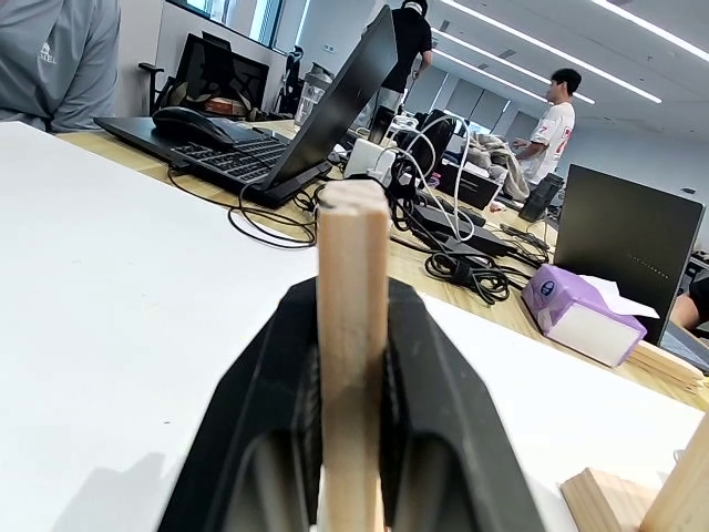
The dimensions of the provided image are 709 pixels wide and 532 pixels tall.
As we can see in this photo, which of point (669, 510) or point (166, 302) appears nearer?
point (669, 510)

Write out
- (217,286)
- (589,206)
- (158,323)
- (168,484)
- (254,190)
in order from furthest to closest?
(589,206) → (254,190) → (217,286) → (158,323) → (168,484)

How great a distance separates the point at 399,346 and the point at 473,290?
45.3cm

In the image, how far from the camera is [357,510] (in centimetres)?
7.7

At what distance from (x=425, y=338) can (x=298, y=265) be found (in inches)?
11.15

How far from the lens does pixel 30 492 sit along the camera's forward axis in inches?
4.70

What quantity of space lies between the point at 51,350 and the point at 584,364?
481 mm

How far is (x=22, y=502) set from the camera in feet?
0.380

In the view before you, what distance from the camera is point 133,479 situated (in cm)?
13.6

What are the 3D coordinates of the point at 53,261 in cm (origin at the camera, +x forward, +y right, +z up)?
(22.0, -19.6, 0.9)

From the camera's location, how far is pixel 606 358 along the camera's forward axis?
0.428 m

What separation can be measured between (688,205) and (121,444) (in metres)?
0.660

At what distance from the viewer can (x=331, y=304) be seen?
0.206 ft

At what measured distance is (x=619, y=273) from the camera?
595 mm

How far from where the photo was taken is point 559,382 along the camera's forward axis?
1.091ft

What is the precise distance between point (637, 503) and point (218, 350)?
0.264 m

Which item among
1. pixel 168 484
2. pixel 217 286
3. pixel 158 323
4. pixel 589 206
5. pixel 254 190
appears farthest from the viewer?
pixel 589 206

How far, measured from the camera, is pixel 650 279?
20.73 inches

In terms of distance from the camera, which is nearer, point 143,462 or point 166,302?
point 143,462

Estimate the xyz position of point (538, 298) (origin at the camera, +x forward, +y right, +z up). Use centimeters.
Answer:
(48.1, 26.8, -3.5)

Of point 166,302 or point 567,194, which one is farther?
point 567,194

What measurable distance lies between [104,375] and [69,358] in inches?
0.80

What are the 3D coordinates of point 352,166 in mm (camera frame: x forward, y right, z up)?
(623, 2, 201)
